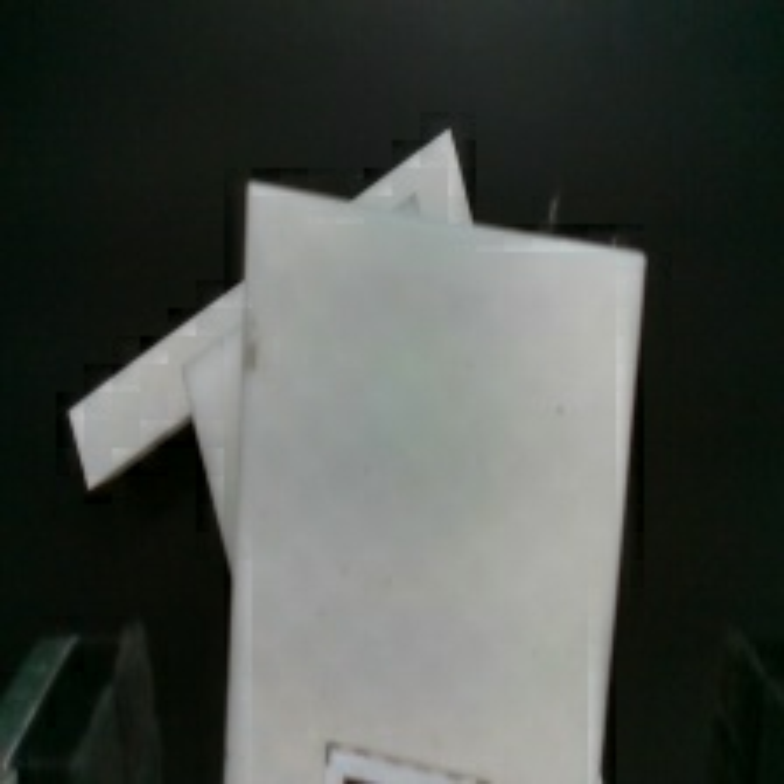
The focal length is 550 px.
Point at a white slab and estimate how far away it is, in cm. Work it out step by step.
Position in the image: (435, 418)
Opposite edges: (241, 484), (619, 499)
Span in the image = sqrt((619 - 241)^2 + (499 - 484)^2) = 378 px
Physical span: about 5.7 cm
Depth = focal length * physical span / span in the image = 550 * 5.7 / 378 = 8.3 cm
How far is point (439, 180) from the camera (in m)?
0.232
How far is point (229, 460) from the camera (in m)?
0.126
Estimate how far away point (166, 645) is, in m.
0.260
